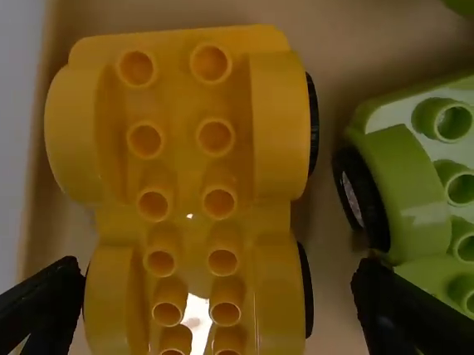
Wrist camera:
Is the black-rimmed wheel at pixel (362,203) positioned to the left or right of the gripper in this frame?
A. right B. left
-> A
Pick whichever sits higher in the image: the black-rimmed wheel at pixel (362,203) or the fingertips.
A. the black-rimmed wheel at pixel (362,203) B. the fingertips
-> A
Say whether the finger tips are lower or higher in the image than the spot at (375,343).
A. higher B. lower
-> A
